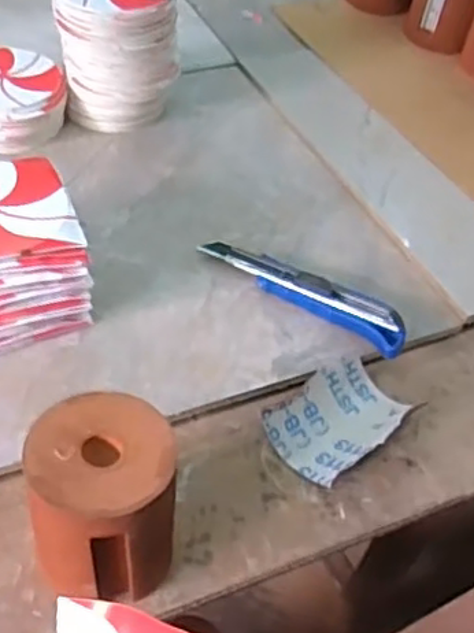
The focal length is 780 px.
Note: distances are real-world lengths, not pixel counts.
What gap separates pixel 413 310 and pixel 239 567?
9.62 inches

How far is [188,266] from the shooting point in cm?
60.6

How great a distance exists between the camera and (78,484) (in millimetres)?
374

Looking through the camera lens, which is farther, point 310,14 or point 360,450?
point 310,14

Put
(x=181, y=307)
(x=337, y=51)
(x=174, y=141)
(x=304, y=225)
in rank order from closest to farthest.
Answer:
(x=181, y=307) < (x=304, y=225) < (x=174, y=141) < (x=337, y=51)

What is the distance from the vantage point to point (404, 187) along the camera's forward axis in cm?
69.8

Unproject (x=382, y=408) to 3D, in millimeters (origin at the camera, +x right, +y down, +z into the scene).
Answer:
(101, 64, 545)

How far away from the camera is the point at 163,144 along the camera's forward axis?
71.3cm

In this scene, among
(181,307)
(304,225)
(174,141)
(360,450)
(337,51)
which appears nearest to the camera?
(360,450)

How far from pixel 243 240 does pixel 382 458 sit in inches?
8.38

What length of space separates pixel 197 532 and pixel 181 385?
104mm

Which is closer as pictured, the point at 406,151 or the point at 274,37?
the point at 406,151

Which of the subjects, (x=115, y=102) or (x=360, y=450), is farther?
(x=115, y=102)

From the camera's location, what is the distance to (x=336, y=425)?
0.537 m

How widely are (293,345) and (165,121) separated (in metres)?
0.291

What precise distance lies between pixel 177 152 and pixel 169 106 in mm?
74

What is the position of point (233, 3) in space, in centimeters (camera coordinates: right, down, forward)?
(-0.5, -35.3, 89.9)

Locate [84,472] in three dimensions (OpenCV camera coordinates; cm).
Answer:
(-7.6, 7.7, 38.1)

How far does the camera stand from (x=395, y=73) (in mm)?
836

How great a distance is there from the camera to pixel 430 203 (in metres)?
0.684

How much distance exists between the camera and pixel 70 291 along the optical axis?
0.517m

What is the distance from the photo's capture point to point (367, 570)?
0.999 metres

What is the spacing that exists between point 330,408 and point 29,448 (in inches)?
9.03
